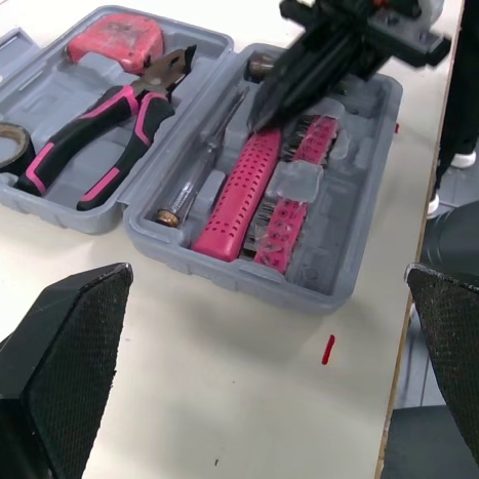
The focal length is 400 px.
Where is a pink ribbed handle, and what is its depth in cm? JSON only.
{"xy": [218, 241], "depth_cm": 20.1}
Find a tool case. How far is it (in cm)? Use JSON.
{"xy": [43, 91], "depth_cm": 27.4}
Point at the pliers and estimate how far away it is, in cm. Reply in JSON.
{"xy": [144, 97], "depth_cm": 26.2}
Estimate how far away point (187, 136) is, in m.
0.242
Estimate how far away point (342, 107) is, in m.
0.272
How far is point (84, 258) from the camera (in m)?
0.209
